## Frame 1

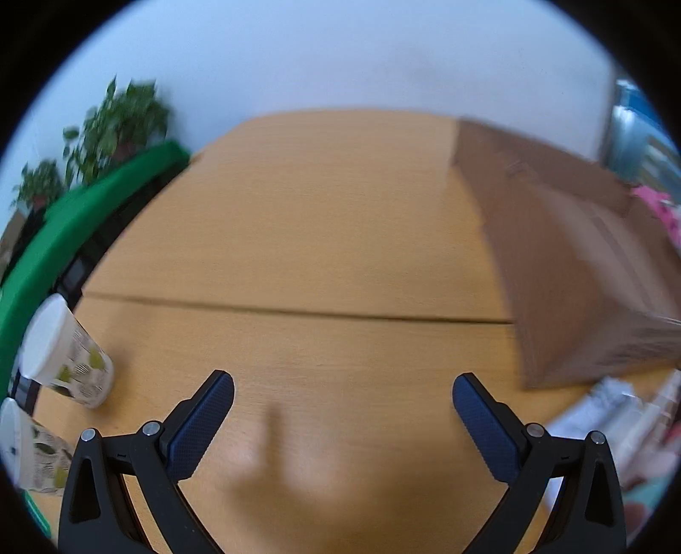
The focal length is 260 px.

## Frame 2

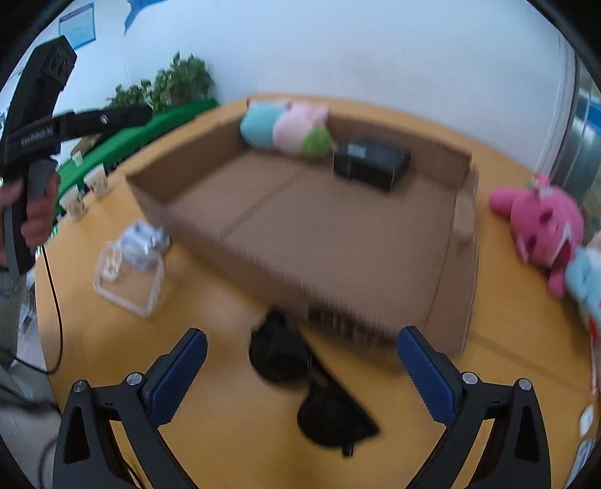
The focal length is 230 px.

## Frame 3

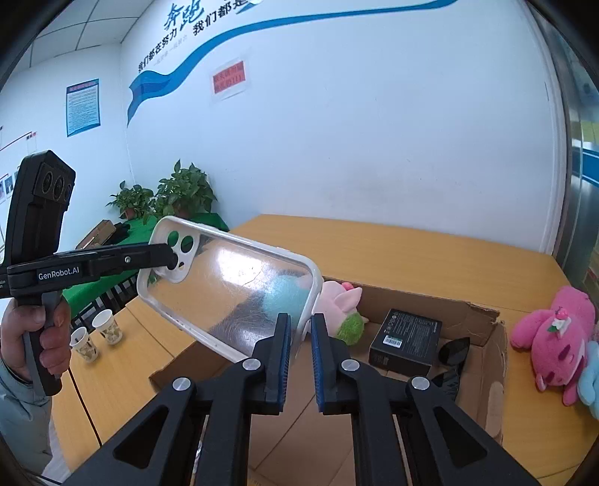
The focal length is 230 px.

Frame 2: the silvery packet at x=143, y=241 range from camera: 0.273 m
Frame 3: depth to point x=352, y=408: 0.063 m
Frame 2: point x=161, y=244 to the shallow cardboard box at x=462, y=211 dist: 0.382 m
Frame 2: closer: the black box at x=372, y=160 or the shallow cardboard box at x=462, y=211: the shallow cardboard box
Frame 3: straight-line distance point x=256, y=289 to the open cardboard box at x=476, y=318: 0.368 m
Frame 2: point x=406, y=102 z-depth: 0.528 m
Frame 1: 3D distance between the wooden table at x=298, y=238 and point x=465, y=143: 0.266 m
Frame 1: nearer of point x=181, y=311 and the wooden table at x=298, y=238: point x=181, y=311
